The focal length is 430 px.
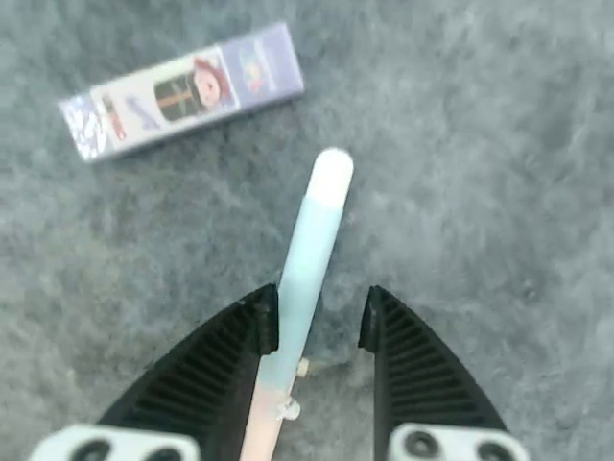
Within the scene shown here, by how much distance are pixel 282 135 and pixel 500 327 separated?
90 mm

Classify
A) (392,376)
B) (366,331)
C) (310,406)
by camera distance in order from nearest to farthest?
(392,376) → (366,331) → (310,406)

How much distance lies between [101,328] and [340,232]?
0.257 feet

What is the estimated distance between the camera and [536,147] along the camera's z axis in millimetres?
129

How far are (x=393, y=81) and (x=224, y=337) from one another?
84mm

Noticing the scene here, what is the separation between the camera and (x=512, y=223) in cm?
13.2

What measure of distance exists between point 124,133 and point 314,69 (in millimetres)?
55

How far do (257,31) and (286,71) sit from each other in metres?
0.017

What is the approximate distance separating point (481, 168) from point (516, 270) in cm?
3.4

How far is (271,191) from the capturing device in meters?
0.128

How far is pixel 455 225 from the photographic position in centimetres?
13.1

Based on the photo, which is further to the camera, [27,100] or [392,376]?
[27,100]

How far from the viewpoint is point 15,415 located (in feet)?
0.446

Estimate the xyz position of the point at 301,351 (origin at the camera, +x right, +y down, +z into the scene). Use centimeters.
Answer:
(-0.5, 3.8, 13.5)

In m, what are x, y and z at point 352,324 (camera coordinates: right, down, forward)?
(0.011, 0.029, 0.135)

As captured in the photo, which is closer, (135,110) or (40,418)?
(135,110)

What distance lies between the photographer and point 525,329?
5.42 inches

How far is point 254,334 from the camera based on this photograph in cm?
11.1

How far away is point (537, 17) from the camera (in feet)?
0.402

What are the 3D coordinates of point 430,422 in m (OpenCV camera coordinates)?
(0.022, 0.036, 0.082)

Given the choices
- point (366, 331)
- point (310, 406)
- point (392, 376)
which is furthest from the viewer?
point (310, 406)

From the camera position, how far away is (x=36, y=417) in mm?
136

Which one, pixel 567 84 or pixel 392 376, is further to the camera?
pixel 567 84
